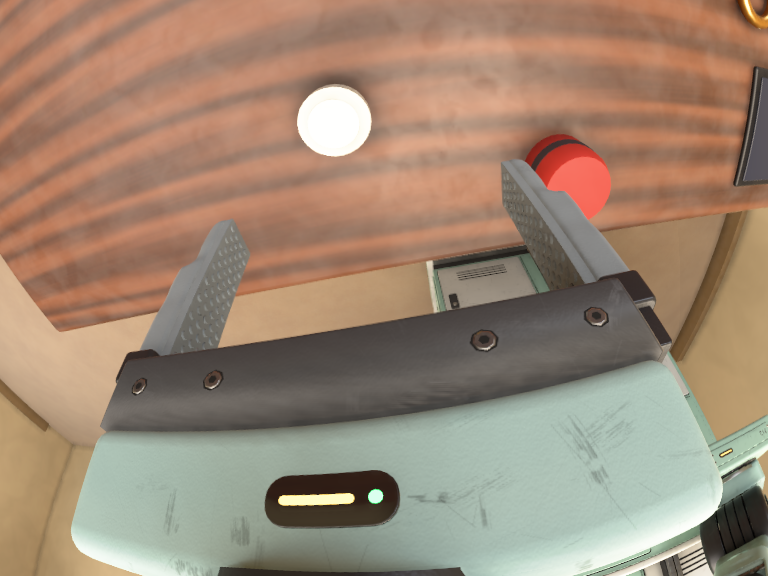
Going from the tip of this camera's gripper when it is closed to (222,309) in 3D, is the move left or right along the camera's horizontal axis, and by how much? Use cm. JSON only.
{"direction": "left", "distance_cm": 5.2}

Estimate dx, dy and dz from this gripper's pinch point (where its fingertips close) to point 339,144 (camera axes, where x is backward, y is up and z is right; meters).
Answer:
(-0.131, 0.080, -0.028)

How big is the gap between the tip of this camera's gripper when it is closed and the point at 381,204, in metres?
0.20

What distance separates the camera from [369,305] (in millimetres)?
1502

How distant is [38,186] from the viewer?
0.29 metres

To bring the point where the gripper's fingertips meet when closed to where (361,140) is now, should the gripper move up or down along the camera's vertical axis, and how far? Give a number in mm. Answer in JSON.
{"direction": "up", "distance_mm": 85}

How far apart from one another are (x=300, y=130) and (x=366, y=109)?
0.179 ft

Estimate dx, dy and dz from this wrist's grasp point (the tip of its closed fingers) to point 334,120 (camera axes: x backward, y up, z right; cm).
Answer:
(-11.8, 9.5, -3.1)

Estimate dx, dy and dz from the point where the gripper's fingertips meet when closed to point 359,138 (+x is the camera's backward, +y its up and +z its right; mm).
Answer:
(-132, 85, -12)

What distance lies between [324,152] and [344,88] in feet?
0.18

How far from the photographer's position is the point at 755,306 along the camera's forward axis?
45.08 inches

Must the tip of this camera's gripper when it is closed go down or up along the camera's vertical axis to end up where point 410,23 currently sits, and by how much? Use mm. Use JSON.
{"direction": "up", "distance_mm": 171}

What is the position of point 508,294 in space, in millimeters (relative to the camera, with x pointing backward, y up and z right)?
(-1005, -18, 344)

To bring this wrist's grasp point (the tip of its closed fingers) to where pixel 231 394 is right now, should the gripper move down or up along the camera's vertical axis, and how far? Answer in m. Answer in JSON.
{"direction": "down", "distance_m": 0.052}

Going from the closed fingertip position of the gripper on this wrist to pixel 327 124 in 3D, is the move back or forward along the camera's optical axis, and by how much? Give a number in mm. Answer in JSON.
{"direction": "forward", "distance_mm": 120}

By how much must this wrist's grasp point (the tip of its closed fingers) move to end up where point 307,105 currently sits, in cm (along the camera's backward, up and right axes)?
(-11.2, 10.7, -5.1)

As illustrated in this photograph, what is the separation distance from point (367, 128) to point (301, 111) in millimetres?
54

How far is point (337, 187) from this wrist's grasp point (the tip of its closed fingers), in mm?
196

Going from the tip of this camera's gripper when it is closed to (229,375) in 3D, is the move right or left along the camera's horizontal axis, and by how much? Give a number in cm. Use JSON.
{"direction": "left", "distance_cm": 2.2}

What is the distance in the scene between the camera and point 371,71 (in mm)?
265
